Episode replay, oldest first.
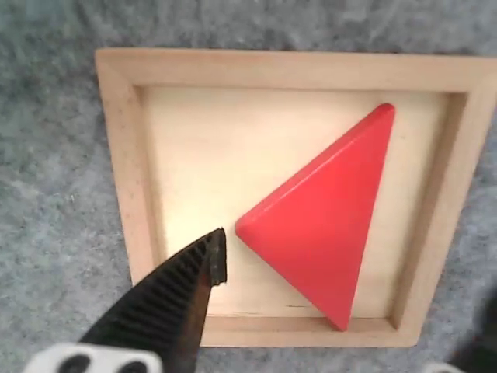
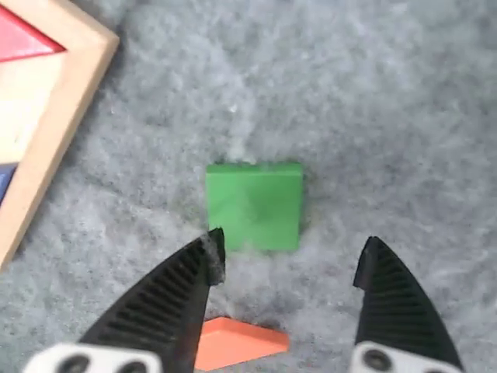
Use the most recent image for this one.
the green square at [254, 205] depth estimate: 13.6 cm
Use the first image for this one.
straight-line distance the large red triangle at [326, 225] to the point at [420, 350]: 9.7 cm
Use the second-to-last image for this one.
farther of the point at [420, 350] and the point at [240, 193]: the point at [420, 350]
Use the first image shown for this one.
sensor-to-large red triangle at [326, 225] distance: 13.3 cm
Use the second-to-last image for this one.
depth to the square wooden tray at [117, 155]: 12.0 cm
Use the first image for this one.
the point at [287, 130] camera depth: 12.4 cm
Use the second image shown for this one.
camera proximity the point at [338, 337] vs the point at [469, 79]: the point at [469, 79]
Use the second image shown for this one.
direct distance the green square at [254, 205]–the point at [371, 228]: 5.0 cm
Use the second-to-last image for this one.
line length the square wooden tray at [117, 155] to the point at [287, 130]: 6.0 cm
